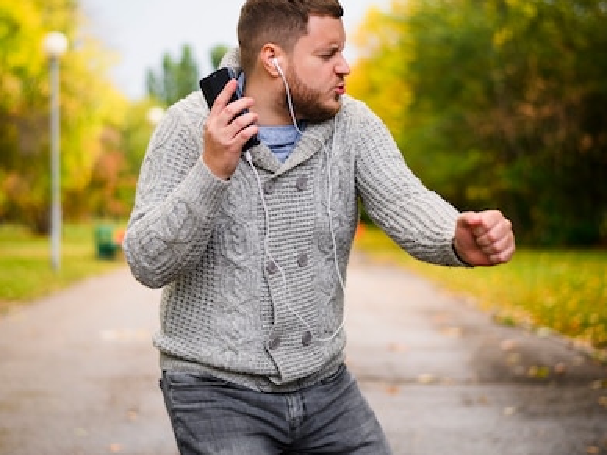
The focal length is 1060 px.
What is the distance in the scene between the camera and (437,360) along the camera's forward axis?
10273 millimetres

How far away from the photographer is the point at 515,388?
28.5ft

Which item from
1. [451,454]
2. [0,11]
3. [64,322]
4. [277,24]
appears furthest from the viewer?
[0,11]

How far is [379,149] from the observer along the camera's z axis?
292cm

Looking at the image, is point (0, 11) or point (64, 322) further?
point (0, 11)

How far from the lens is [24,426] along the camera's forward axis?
23.6 ft

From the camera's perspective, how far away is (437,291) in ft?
61.8

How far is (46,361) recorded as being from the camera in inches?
399

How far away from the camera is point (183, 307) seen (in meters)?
2.79

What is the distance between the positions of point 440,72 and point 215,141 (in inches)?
1326

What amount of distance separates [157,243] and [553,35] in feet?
95.1

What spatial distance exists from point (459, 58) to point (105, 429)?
94.1 feet

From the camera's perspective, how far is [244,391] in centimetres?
275

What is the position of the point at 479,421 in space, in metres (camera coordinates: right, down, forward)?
(1.22, 1.34, 7.38)

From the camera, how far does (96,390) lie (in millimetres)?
8601

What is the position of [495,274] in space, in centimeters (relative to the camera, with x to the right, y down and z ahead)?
(411, 100, 2275)

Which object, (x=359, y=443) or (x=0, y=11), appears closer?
(x=359, y=443)

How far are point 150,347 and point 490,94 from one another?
25.3m

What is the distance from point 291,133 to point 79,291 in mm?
16131

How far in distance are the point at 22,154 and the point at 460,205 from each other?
19764mm

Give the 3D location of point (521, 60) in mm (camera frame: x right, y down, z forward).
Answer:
(6691, -5131, 32298)

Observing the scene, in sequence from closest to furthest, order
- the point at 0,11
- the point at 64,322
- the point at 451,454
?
the point at 451,454, the point at 64,322, the point at 0,11

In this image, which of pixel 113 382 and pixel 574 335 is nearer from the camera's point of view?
pixel 113 382
